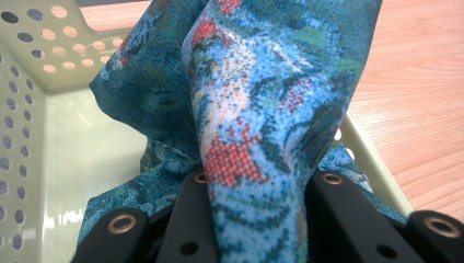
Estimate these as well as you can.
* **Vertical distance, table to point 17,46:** 4.9cm.
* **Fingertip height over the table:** 8.6cm.
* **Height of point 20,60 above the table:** 3.7cm.
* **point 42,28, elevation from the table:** 5.9cm.
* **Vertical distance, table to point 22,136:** 2.6cm.
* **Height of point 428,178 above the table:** 0.0cm.
